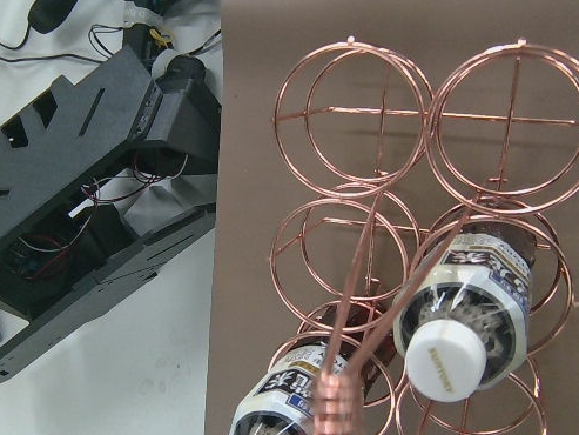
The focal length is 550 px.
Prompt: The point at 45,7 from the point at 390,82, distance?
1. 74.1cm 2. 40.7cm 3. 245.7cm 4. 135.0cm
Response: 2

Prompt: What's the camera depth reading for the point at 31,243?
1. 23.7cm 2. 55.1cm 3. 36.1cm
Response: 2

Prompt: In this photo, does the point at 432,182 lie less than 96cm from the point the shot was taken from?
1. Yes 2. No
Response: 1

